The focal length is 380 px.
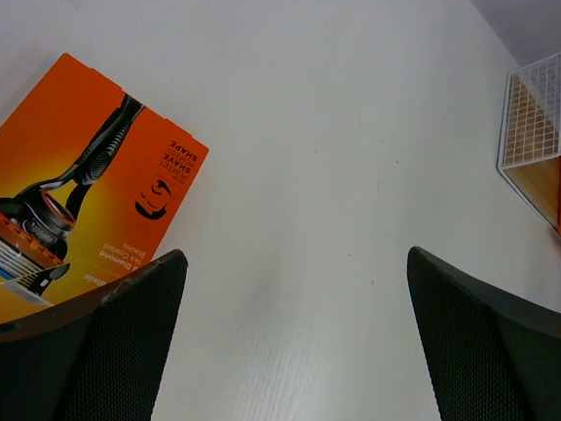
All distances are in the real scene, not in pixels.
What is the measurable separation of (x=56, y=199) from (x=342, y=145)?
24.9cm

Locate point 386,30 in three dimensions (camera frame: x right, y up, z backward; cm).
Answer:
(12.4, 21.2, -44.1)

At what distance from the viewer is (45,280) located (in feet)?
0.66

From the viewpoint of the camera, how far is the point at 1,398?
61 millimetres

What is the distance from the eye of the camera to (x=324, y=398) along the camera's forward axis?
1.028ft

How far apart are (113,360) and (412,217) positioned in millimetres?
371

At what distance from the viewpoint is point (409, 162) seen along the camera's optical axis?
42.6 cm

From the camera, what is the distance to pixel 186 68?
0.29 meters

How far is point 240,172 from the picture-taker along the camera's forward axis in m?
0.30

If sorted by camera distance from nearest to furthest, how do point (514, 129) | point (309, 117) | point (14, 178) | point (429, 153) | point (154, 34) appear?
1. point (14, 178)
2. point (154, 34)
3. point (309, 117)
4. point (429, 153)
5. point (514, 129)

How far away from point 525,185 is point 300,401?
479mm

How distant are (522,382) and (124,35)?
0.29m

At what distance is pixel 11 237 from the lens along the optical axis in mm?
196

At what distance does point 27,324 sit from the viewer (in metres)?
0.08

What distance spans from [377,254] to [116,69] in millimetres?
274

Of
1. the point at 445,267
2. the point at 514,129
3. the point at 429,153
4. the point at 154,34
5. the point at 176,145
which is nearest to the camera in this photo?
the point at 445,267

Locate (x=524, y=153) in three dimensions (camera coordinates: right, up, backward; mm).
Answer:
(361, 84, -544)

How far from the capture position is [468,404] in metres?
0.09

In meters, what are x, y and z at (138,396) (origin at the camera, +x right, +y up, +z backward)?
(-0.040, -0.052, -0.108)

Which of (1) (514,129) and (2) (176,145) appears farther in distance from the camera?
(1) (514,129)

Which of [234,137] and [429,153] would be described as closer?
[234,137]

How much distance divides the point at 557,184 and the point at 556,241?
0.10 metres

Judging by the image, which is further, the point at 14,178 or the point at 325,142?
the point at 325,142
